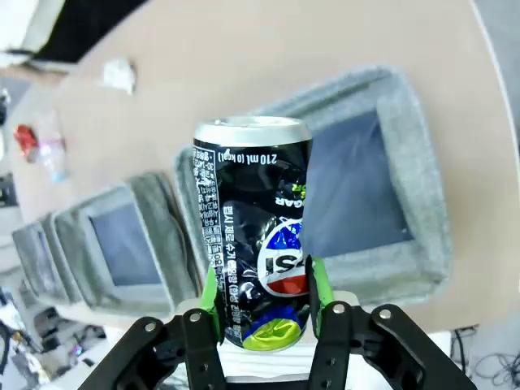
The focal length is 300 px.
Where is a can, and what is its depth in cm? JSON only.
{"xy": [249, 158], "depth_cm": 10.1}
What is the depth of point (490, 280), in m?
0.287
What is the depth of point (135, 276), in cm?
53.9
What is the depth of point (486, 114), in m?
0.254
